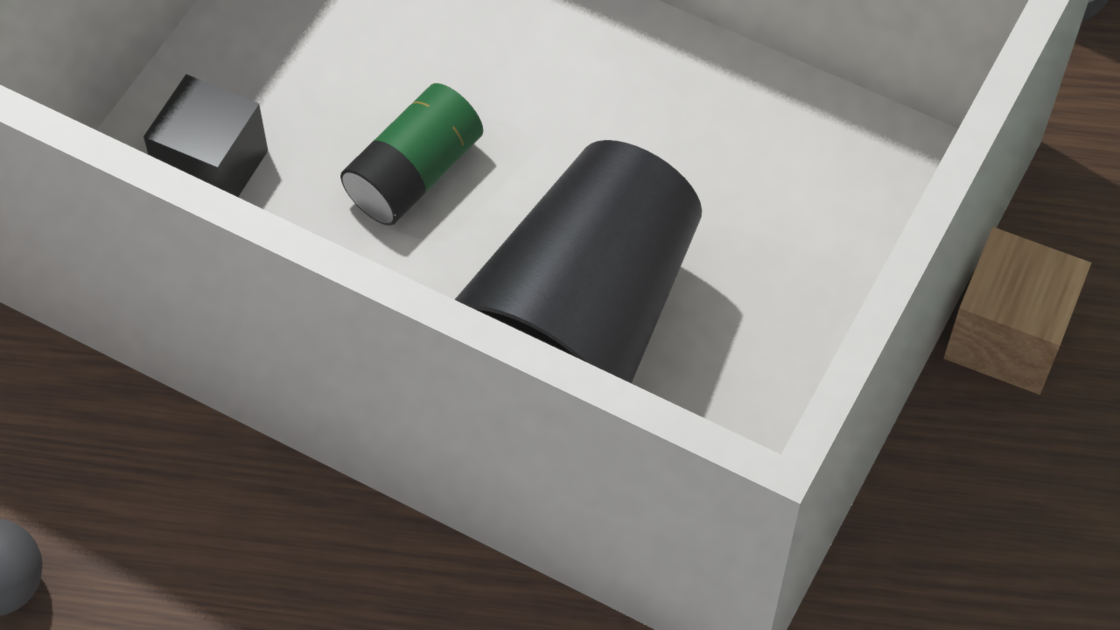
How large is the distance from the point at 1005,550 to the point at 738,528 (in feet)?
0.605

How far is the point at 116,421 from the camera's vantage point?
3.204 feet

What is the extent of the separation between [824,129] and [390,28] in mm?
211

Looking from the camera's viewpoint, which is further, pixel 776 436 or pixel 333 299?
pixel 776 436

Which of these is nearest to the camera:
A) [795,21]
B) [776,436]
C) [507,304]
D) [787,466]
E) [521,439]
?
[787,466]

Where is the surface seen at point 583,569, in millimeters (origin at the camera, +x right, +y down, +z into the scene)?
(9, 103, 916)

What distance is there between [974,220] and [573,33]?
9.81 inches

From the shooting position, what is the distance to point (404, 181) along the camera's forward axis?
3.288ft

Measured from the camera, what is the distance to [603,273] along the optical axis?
922mm

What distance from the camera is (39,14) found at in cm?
95.6

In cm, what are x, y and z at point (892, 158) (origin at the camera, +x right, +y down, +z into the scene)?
(15.3, -7.2, 104.2)

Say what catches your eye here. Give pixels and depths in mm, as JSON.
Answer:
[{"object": "block", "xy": [209, 135], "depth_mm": 1002}, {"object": "cup", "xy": [594, 257], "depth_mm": 924}]

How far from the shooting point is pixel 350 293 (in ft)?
2.677

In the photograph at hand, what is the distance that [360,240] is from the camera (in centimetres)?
101.9

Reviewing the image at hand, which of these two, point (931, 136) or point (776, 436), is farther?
point (931, 136)

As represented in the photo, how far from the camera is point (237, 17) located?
1081 millimetres

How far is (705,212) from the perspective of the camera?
102.7 centimetres

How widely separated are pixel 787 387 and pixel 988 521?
4.04 inches
